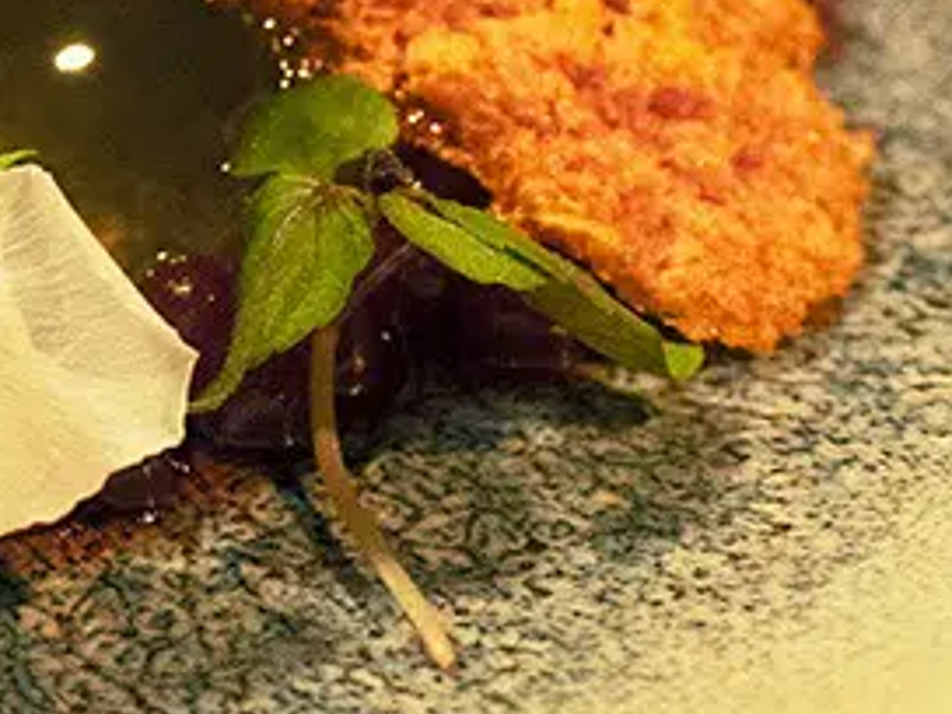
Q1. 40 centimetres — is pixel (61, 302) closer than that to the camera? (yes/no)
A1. yes

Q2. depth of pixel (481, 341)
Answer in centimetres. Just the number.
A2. 20.8

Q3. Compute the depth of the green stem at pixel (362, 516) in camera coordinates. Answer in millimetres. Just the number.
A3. 199

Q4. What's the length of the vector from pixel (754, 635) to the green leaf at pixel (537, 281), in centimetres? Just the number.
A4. 1.9

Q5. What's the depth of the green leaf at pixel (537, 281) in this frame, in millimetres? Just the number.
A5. 198

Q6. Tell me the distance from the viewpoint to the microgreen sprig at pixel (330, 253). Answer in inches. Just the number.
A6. 7.8

